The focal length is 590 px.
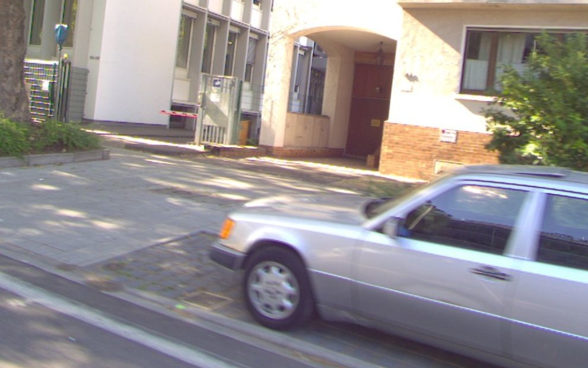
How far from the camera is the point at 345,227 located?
14.1ft

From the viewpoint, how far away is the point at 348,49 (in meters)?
22.3

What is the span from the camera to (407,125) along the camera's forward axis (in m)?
15.6

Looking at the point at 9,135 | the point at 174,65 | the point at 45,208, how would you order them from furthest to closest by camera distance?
the point at 174,65 > the point at 9,135 > the point at 45,208

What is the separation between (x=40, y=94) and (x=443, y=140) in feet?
50.3

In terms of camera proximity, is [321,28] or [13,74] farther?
[321,28]

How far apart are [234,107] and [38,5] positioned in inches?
474

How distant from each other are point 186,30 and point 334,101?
9.58m

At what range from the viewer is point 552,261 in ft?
12.2

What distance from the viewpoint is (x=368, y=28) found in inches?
659

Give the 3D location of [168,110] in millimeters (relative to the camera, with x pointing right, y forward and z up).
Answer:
(-5528, 25729, 3130)

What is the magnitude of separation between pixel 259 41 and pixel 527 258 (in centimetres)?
2956

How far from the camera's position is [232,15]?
2955cm

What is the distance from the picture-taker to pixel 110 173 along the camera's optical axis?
426 inches

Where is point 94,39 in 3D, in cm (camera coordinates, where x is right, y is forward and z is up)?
(-765, 2210, 531)

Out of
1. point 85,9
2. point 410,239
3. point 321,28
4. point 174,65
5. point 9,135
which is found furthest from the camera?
point 174,65

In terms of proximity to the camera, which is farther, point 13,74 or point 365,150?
point 365,150

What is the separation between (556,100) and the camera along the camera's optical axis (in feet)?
33.7

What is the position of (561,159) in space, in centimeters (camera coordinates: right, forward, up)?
(465, 1015, 42)

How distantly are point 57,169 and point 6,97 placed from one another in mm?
1825

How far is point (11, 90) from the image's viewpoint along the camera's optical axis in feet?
36.8

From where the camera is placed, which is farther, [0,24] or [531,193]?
[0,24]

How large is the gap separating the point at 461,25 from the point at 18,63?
34.7 feet
